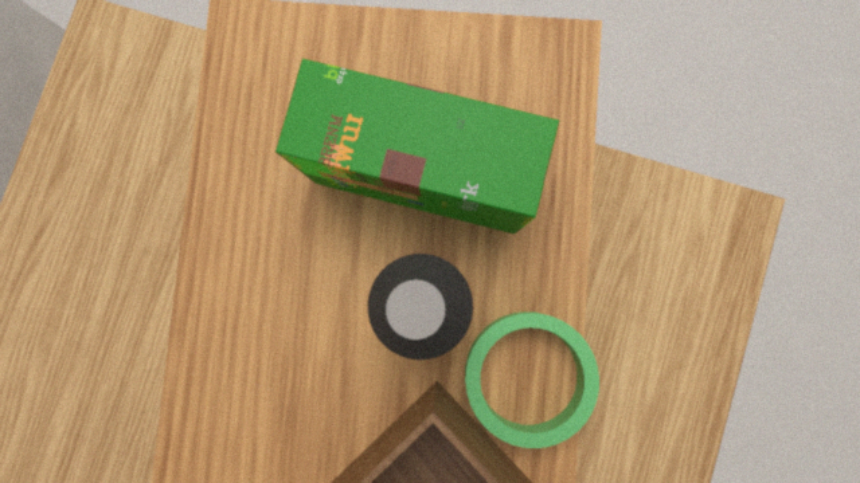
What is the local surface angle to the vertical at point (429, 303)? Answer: 90 degrees
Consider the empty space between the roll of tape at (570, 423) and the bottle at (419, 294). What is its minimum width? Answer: 1.6 cm
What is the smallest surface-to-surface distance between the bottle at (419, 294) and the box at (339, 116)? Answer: 3.7 cm
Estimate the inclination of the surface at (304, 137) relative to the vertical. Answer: 90 degrees
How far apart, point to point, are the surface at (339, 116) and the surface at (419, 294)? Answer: 13.0 cm
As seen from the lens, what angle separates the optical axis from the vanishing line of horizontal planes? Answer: 85 degrees
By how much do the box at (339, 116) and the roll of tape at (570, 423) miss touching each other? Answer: 6.1 cm
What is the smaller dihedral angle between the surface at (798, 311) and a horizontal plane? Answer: 0 degrees
